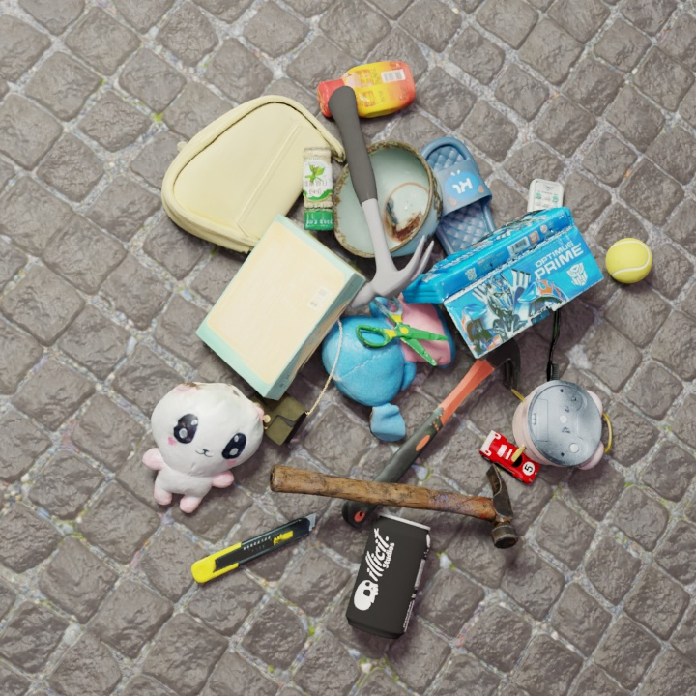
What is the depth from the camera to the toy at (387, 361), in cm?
118.8
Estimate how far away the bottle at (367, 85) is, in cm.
125.0
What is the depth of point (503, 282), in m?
1.122
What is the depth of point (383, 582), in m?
1.106
